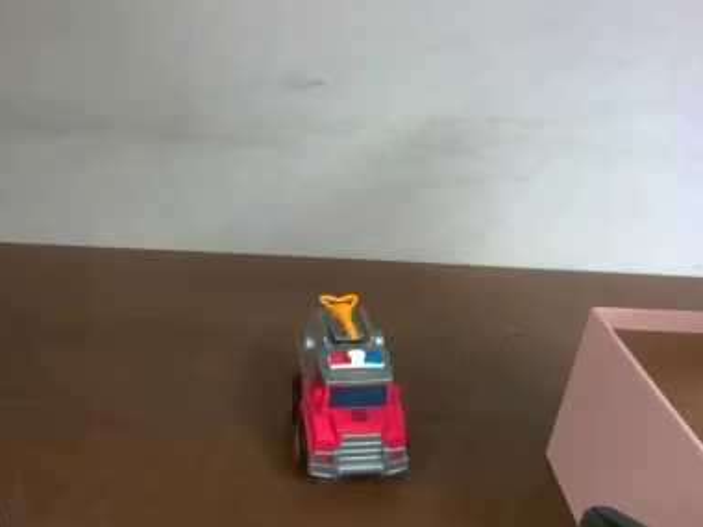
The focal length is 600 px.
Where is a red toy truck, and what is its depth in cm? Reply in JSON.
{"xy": [352, 431], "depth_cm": 33.4}
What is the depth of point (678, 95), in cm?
52.5
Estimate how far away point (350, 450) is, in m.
0.334
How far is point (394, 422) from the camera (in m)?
0.339
